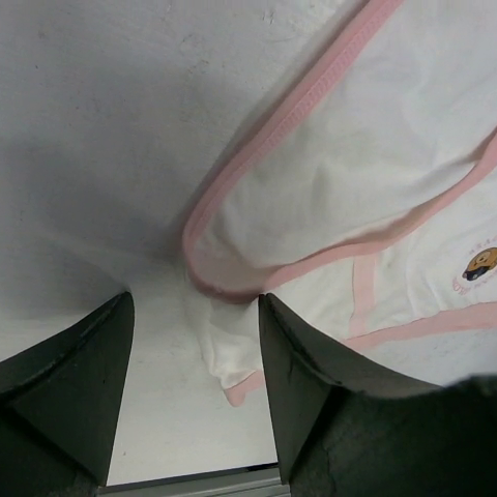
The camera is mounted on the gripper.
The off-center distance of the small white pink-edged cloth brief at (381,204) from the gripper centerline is 3 inches to the right.
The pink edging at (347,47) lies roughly 4 inches from the fingertips.
